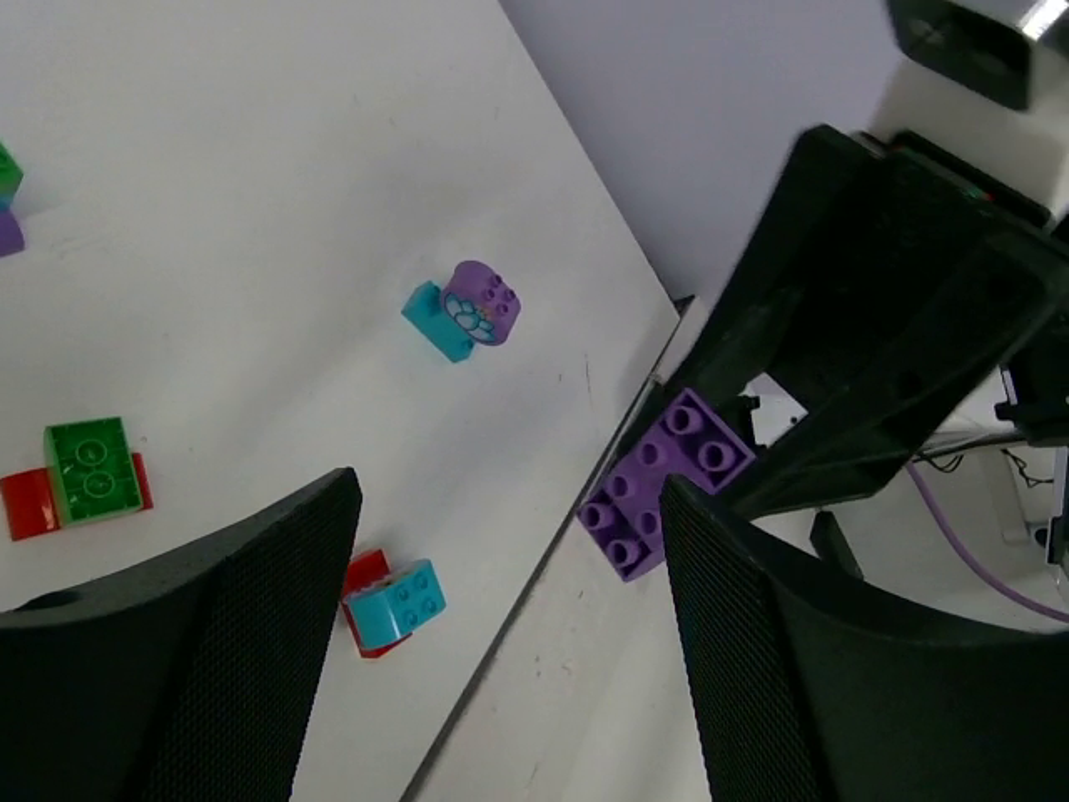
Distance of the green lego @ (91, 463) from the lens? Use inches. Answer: roughly 12.2 inches
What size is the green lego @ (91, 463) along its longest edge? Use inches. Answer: roughly 1.9 inches
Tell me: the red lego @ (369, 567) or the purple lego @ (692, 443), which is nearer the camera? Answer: the purple lego
